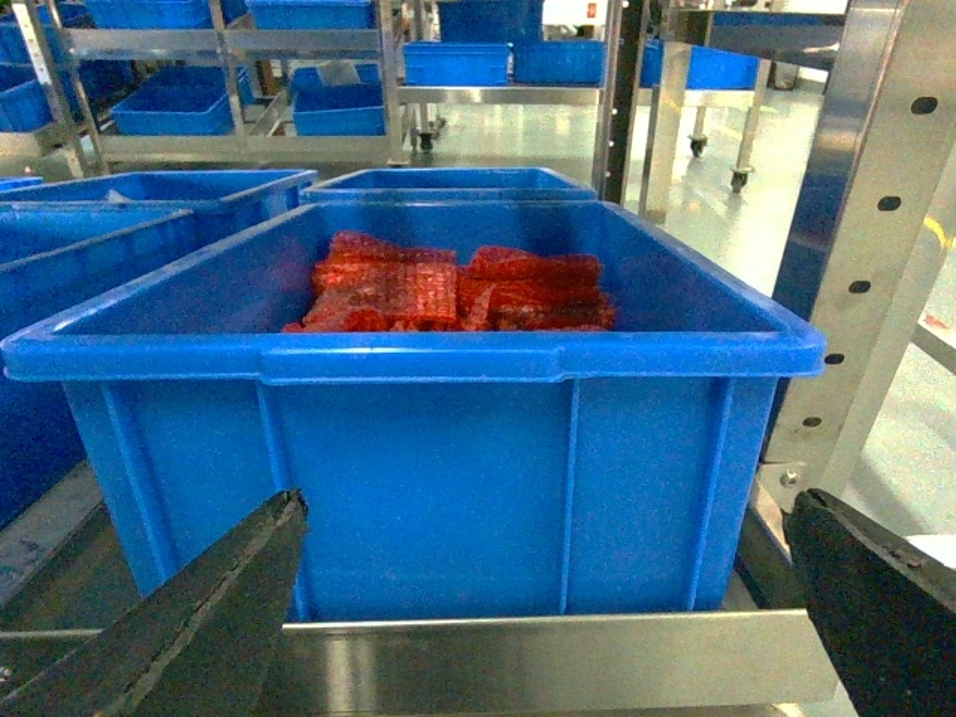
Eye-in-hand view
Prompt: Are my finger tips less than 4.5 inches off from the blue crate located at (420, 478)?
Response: No.

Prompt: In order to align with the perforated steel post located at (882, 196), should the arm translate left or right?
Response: Right.

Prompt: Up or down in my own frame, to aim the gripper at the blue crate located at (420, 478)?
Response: Down.

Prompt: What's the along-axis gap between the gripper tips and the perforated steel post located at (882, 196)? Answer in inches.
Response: 9.7 inches.

